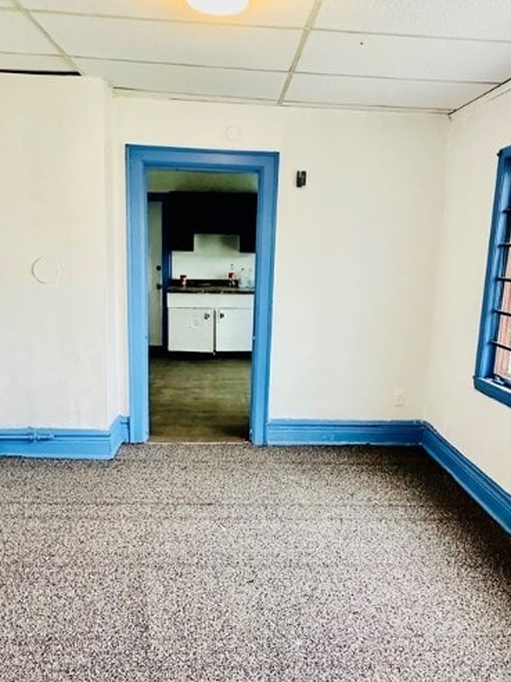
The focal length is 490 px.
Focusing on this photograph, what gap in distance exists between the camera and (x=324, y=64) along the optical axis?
8.53 ft

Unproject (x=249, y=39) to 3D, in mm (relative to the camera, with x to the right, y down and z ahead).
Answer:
(-25, -1393, 2307)

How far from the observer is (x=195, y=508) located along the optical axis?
2.80 metres

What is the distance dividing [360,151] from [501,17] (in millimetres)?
1465

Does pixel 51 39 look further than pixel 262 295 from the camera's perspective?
No

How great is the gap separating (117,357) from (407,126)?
262 cm

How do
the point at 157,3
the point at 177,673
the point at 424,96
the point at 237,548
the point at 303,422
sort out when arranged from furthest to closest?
the point at 303,422, the point at 424,96, the point at 237,548, the point at 157,3, the point at 177,673

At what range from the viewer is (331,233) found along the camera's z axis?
11.6 ft

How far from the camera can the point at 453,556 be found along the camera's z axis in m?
2.40

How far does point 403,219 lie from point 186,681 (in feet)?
10.1

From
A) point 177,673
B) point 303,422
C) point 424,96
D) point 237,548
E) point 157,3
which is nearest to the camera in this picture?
point 177,673

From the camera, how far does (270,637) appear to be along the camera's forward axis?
6.11 ft

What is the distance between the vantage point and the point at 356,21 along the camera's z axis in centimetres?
211

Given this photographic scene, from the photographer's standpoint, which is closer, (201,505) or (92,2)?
(92,2)

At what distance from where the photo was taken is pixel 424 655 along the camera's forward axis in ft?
5.85

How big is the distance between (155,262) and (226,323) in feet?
4.43

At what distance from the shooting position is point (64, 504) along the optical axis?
110 inches

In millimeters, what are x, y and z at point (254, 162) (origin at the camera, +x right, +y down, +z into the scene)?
(-8, -1239, 3454)

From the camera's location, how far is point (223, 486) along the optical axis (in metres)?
3.08

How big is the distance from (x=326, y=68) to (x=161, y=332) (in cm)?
478

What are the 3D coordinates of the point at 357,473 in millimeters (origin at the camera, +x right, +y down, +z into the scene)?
(690, 897, 3288)

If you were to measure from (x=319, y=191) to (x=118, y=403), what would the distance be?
2.11 metres

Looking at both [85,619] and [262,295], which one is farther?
[262,295]
